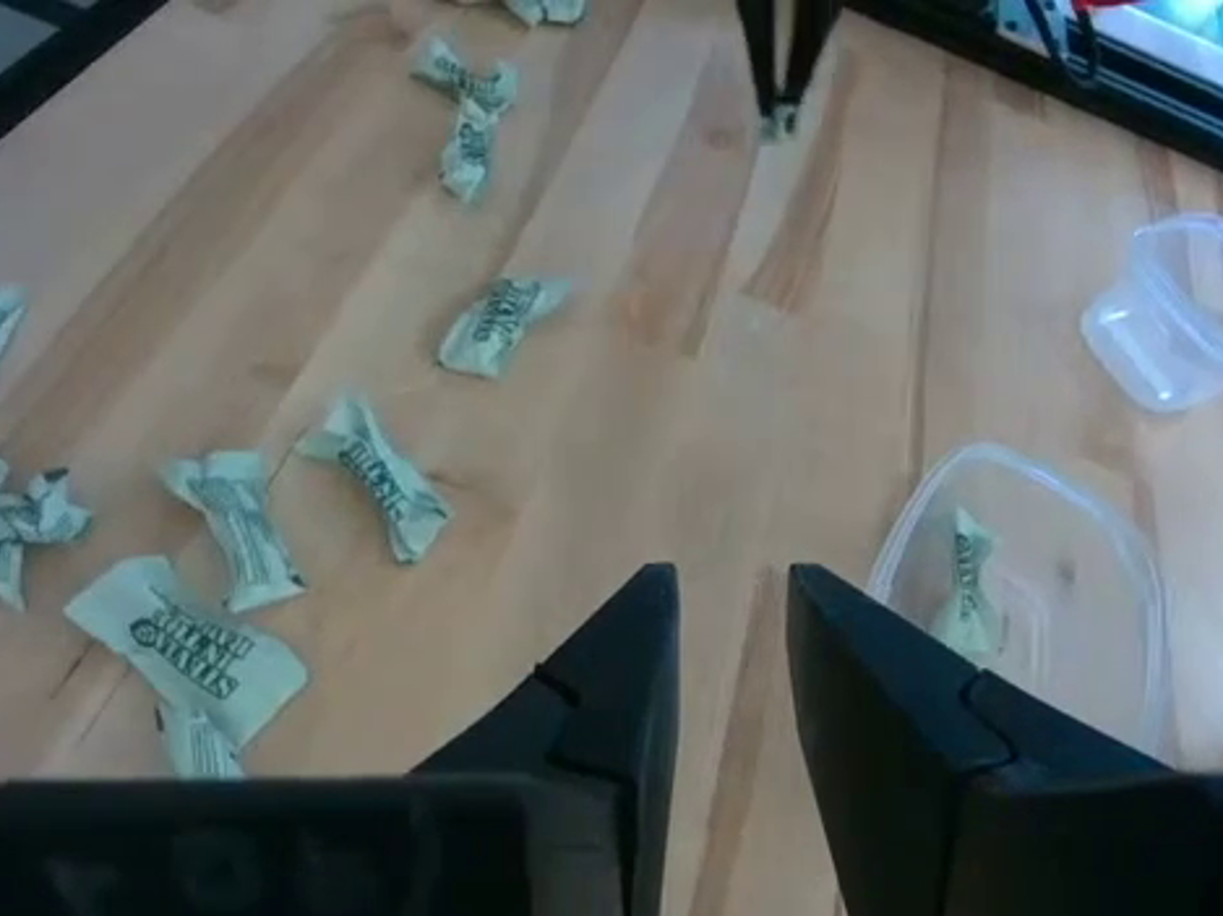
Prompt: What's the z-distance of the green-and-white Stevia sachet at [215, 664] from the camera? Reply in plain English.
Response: The z-distance from the camera to the green-and-white Stevia sachet at [215, 664] is 23.6cm.

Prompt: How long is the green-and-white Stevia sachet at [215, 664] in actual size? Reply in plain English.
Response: The longest visible dimension of the green-and-white Stevia sachet at [215, 664] is 6.1cm.

